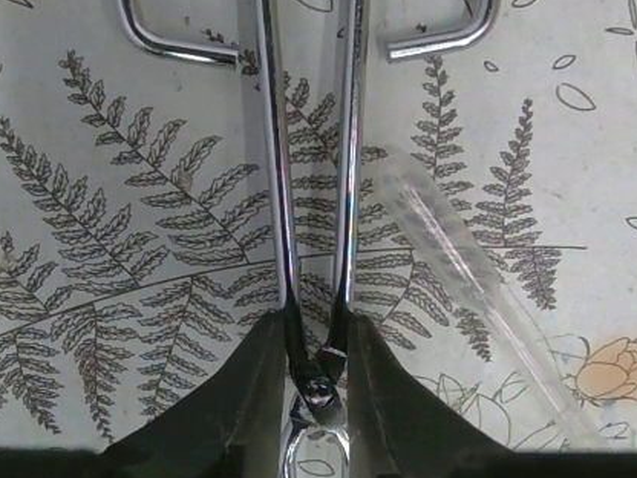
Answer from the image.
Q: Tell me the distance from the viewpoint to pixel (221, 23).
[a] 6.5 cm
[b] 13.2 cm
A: [b]
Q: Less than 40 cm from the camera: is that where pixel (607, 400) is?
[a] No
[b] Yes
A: [b]
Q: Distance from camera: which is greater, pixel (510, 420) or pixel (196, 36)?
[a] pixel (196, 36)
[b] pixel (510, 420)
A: [b]
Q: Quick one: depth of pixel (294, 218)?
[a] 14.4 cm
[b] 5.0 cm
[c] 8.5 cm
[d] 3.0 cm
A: [a]
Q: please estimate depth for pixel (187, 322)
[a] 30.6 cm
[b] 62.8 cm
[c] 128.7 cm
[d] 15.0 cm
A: [d]
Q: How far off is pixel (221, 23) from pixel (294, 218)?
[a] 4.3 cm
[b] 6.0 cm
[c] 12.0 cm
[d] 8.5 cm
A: [a]
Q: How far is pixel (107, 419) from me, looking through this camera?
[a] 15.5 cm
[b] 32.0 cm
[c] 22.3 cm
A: [a]
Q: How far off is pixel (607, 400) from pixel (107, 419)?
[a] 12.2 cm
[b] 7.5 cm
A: [a]
